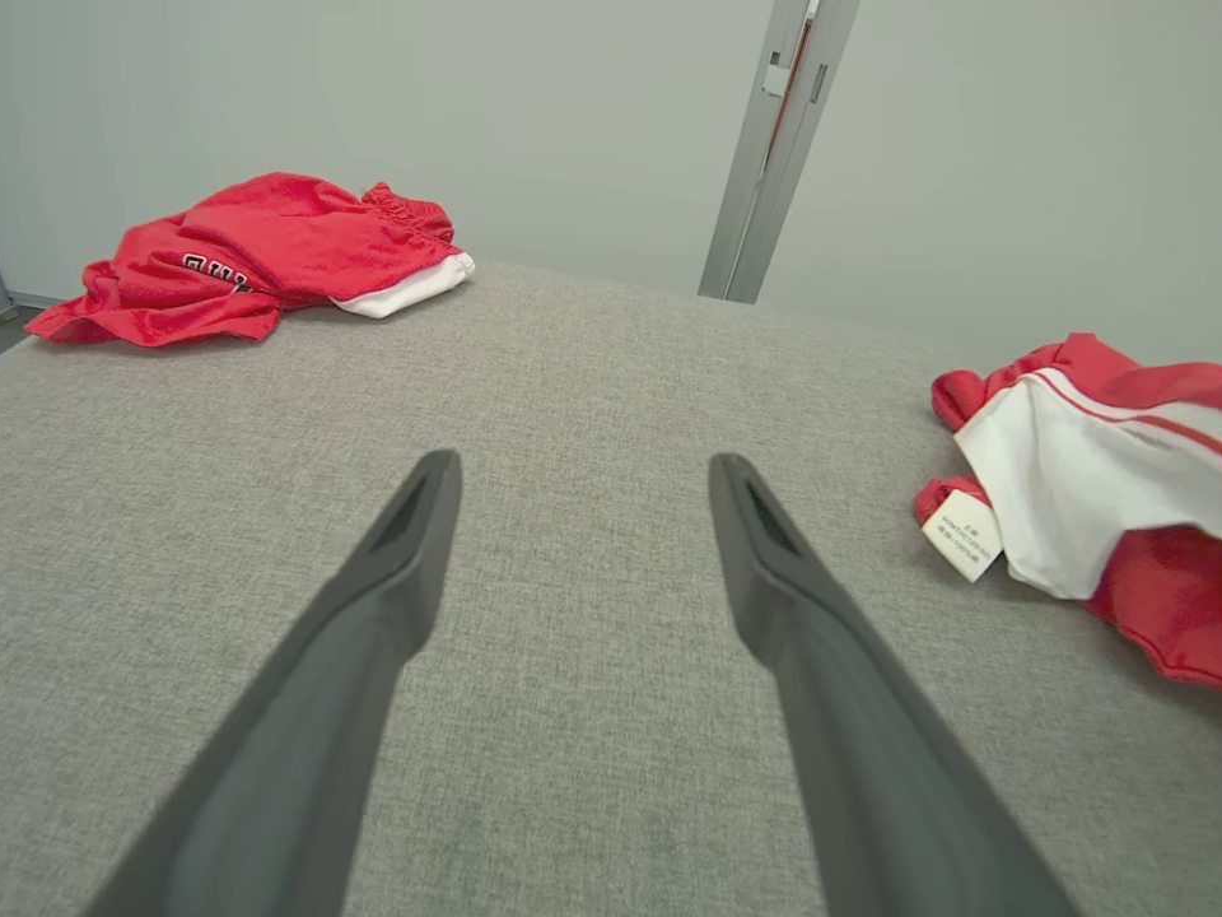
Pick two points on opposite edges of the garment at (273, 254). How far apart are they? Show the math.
Actual size ≈ 23.4 cm
Edges: (87, 289), (450, 222)
Apparent size = √((450 - 87)² + (289 - 222)²) = 369 px
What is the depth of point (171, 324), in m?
0.30
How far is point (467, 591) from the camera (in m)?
0.20
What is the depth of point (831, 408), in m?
0.32
